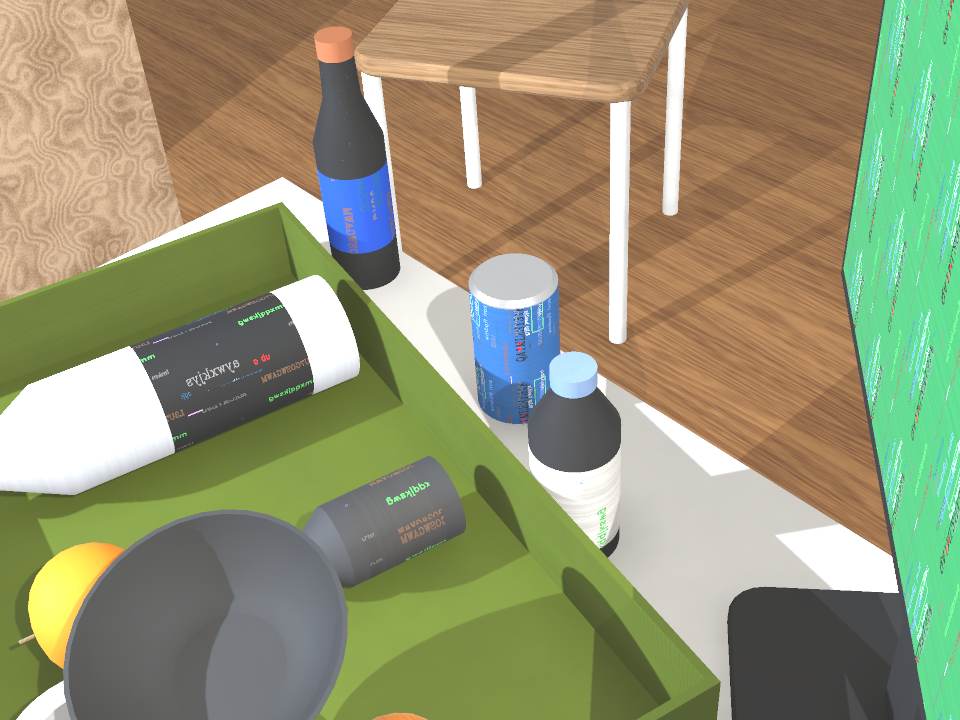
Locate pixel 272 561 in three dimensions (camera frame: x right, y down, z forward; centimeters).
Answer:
(-12.4, 12.0, 74.5)

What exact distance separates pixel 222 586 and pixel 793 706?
0.352 metres

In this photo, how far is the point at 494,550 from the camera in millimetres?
870

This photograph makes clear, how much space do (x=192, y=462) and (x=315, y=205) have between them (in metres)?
0.361

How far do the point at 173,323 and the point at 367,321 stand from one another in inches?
8.07

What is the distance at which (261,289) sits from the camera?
1122 mm

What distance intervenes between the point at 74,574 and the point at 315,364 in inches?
10.22

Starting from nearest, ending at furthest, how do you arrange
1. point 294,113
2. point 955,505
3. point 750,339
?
point 955,505
point 750,339
point 294,113

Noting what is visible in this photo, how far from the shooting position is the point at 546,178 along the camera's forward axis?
2395 millimetres

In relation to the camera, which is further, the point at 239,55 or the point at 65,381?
the point at 239,55

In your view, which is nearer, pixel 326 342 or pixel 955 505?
pixel 955 505

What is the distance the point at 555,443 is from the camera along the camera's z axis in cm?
78.9

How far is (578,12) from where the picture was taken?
1.888 m

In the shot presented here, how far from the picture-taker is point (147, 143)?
148.7 centimetres

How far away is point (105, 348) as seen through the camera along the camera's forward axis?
1.070 m

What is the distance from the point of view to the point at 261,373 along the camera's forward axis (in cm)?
93.7

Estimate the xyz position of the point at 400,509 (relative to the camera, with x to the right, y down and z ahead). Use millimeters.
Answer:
(-53, 100, 831)
